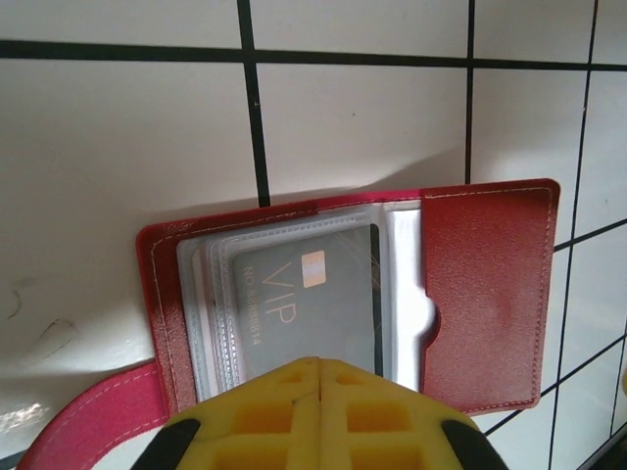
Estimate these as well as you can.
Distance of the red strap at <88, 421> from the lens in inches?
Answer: The distance between the camera and the red strap at <88, 421> comes out to 4.2 inches.
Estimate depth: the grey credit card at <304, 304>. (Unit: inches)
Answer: In this image, the depth of the grey credit card at <304, 304> is roughly 5.0 inches.
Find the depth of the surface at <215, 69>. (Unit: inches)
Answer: The distance between the camera and the surface at <215, 69> comes out to 4.3 inches.
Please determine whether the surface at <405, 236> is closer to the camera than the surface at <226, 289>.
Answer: No
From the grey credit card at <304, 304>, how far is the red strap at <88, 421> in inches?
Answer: The direct distance between the grey credit card at <304, 304> and the red strap at <88, 421> works out to 2.7 inches.
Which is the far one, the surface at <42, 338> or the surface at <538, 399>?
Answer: Between the surface at <538, 399> and the surface at <42, 338>, the one that lies farther from the camera is the surface at <538, 399>.
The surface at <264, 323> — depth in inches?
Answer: The photo places the surface at <264, 323> at a depth of 4.7 inches.
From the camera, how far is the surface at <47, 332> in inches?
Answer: The surface at <47, 332> sits 3.9 inches from the camera.
